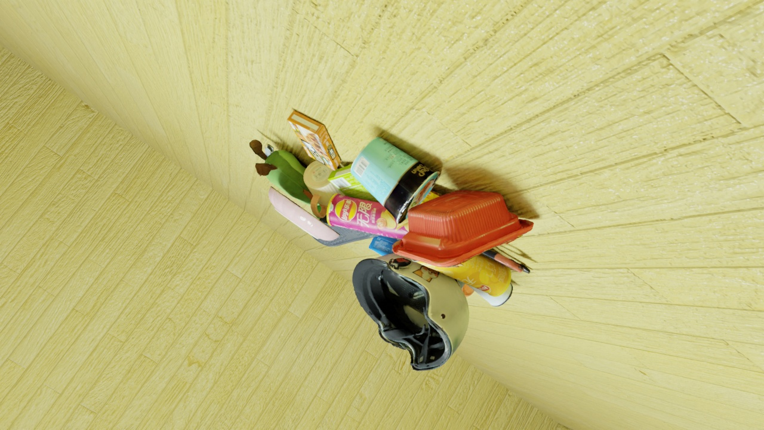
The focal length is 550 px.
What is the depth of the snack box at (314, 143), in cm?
110.1
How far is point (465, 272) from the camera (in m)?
1.06
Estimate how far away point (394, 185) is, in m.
0.85
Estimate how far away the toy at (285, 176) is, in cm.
134.9
